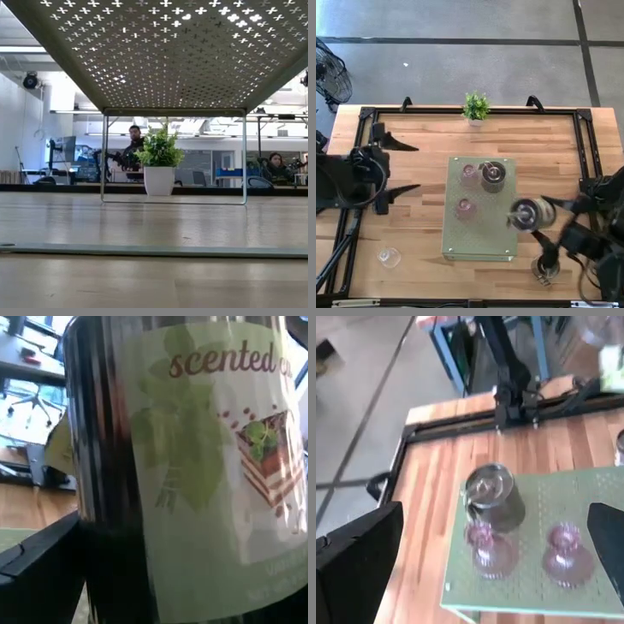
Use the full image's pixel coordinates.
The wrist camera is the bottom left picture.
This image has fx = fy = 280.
Query: Is 0.9 inches more than the distance from the fingertips to the silvery tin at (185,461)? (yes/no)
Result: no
